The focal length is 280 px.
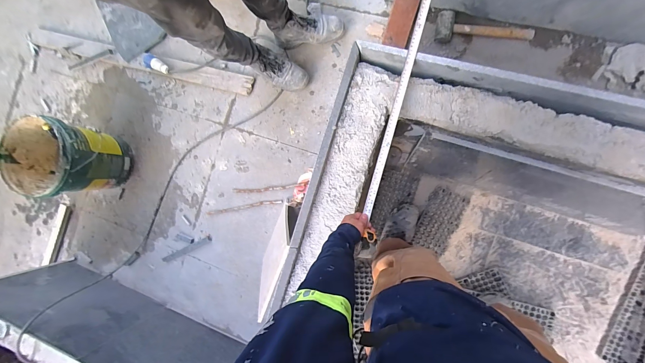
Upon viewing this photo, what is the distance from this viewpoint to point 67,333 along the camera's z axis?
3.074ft

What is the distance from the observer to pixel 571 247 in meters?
1.102

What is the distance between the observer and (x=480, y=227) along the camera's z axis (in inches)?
46.16

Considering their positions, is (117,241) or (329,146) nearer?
(329,146)

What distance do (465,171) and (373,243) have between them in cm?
56.8

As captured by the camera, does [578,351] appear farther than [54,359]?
Yes

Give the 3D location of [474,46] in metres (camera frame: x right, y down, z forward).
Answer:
(0.553, -0.492, 1.022)

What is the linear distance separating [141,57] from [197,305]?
3.581 ft

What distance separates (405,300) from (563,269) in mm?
1056

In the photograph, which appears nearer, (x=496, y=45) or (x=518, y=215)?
(x=496, y=45)

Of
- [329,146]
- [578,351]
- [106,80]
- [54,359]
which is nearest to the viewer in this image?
[329,146]

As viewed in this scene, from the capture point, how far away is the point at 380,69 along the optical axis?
753 mm

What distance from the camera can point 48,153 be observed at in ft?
3.587

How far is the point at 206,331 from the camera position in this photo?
3.801 feet

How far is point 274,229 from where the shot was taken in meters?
1.155

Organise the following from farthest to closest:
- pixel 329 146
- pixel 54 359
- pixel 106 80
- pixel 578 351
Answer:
pixel 106 80 > pixel 578 351 > pixel 54 359 > pixel 329 146

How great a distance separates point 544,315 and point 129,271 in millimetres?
1725

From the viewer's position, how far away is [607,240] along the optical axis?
1078 millimetres

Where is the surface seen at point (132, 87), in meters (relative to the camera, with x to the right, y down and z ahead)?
(-0.835, -0.414, 1.232)

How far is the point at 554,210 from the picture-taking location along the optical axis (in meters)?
1.063

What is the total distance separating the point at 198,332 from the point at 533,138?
4.355 feet

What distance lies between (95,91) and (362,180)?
50.82 inches

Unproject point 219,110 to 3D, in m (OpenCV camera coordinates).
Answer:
(-0.438, -0.301, 1.194)
